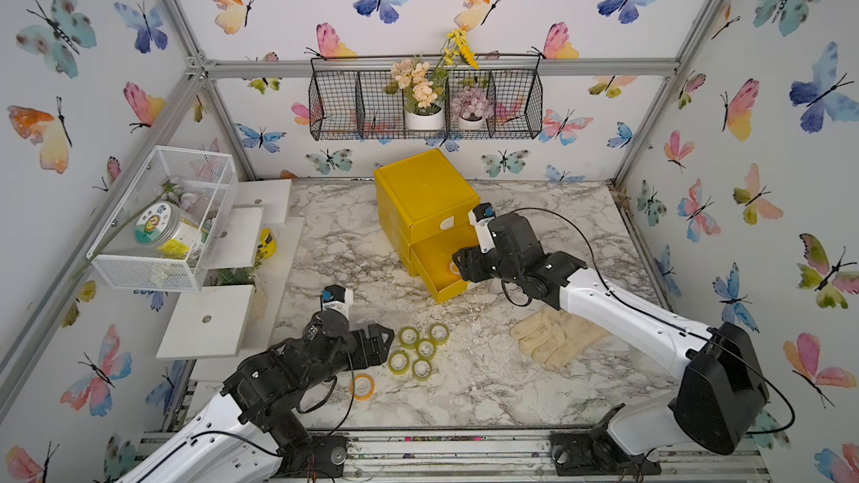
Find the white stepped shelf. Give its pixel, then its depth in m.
(267, 243), 0.997 m
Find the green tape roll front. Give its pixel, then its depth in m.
(422, 368), 0.864 m
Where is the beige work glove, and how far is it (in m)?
(554, 339), 0.900 m
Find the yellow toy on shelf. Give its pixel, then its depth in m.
(267, 241), 0.992 m
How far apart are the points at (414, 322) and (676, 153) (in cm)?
80.7
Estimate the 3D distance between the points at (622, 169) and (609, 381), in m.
0.673
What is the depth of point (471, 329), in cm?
92.7
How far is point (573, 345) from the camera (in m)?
0.892
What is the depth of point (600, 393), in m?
0.834
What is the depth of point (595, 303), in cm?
53.4
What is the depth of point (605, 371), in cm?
86.2
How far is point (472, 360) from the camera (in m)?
0.879
